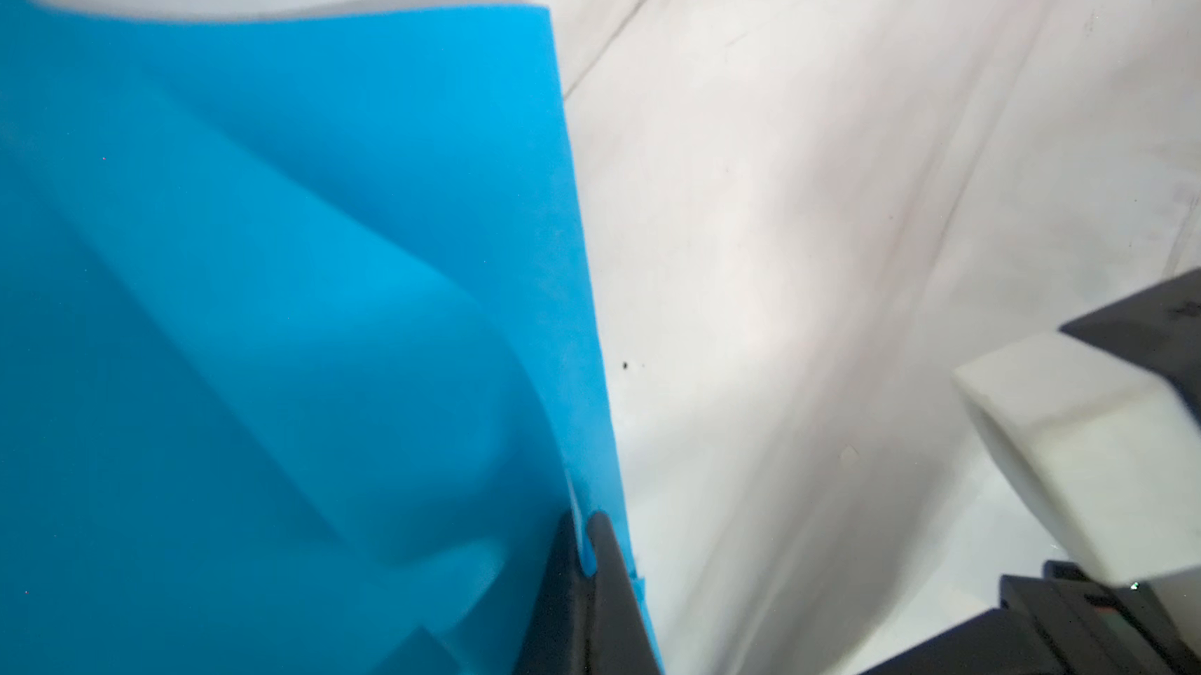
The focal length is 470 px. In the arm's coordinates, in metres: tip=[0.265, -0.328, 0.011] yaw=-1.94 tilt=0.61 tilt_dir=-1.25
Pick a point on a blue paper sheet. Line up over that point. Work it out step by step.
Blue paper sheet: pixel (317, 388)
Spot straight below the gripper: (574, 540)
Offset right in the picture ≈ -0.044 m
Offset up in the picture ≈ 0.038 m
Picture right, in the arm's axes = (cos(yaw), sin(yaw)) = (cos(-1.94), sin(-1.94)) = (-0.361, -0.933)
Picture up, in the arm's axes = (-sin(yaw), cos(yaw)) = (0.933, -0.361)
Move = offset right × picture right + offset up × picture up = -0.044 × (-0.361, -0.933) + 0.038 × (0.933, -0.361) = (0.051, 0.027) m
New position = tip + move = (0.265, -0.328) + (0.051, 0.027) = (0.316, -0.301) m
Length of the move = √(0.051² + 0.027²) = 0.058 m
Lined up before the move (within 0.02 m)? 0.058 ≥ 0.02, so no
